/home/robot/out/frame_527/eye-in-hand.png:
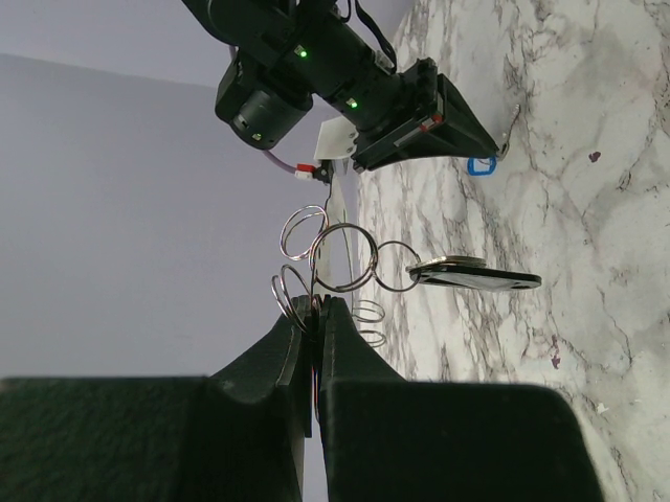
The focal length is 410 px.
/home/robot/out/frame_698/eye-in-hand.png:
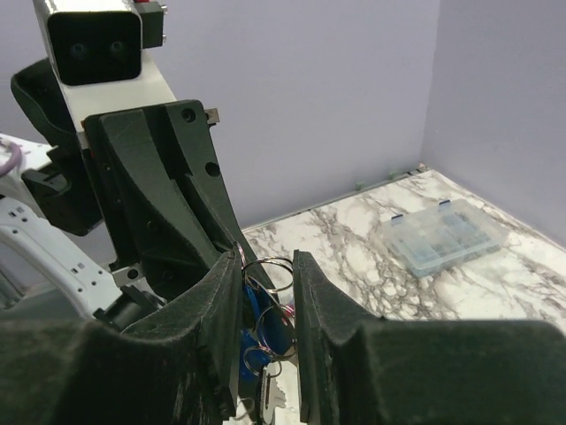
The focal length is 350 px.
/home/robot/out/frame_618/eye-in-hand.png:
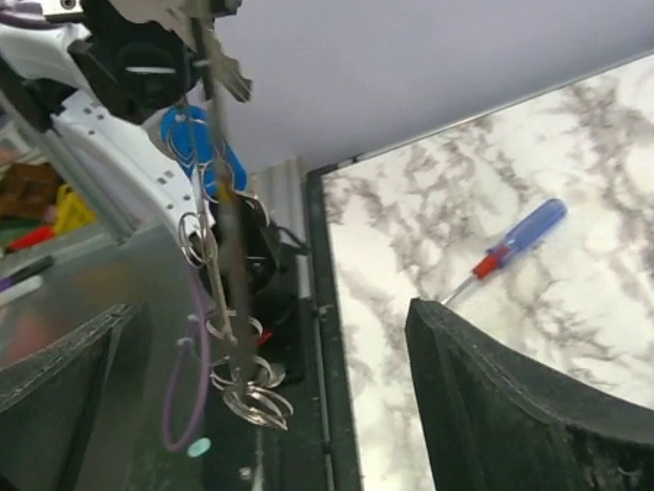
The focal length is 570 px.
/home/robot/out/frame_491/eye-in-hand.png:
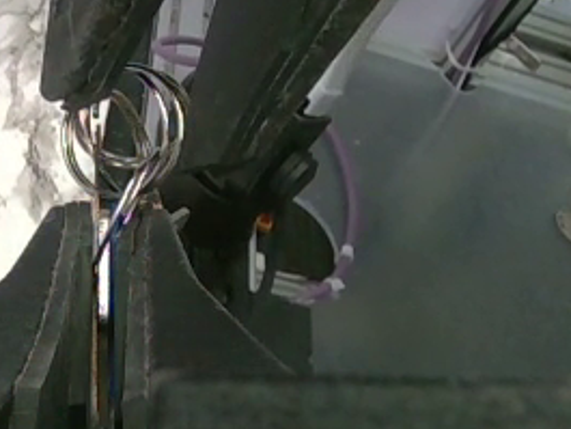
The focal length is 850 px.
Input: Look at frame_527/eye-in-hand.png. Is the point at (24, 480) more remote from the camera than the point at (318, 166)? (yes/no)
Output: no
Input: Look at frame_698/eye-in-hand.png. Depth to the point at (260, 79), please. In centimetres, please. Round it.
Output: Estimated at 69 centimetres.
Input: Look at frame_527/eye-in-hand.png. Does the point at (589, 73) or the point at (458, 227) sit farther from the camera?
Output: Looks like the point at (458, 227).
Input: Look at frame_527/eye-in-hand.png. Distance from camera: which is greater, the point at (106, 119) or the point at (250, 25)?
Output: That would be the point at (106, 119).
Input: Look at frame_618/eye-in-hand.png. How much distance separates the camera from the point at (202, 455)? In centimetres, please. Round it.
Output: Somewhere near 56 centimetres.
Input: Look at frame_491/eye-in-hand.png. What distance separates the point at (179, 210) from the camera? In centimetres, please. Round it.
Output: It's about 52 centimetres away.
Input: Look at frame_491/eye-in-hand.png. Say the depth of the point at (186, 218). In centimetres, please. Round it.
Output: Maybe 52 centimetres.
